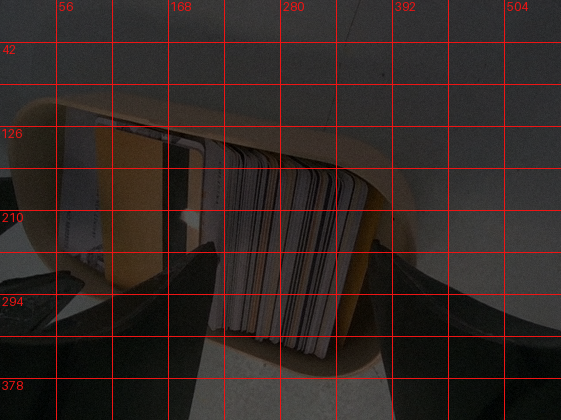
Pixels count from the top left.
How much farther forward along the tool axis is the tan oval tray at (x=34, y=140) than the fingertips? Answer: 5.6 cm
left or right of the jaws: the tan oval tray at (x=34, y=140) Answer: left
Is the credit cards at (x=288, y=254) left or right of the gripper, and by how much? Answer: 0.1 cm to the left
